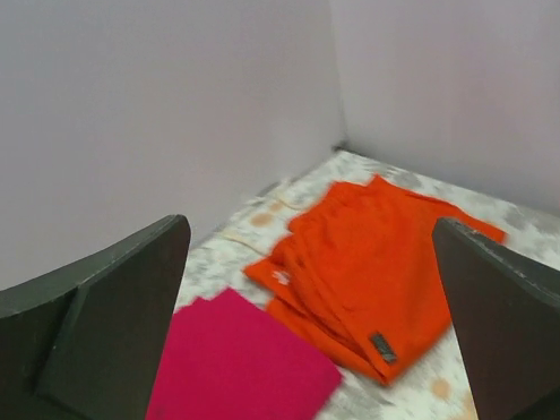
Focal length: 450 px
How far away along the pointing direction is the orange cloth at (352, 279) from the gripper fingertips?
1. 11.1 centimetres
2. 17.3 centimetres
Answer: 2.
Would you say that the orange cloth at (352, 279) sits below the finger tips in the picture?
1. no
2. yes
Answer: 2.
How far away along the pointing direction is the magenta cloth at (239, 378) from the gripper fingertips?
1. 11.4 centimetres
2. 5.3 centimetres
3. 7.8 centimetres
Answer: 2.
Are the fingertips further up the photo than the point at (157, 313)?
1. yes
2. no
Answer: 1.
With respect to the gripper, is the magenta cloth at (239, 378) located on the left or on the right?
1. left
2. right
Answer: 1.
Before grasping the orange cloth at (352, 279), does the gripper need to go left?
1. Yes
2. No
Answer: 2.
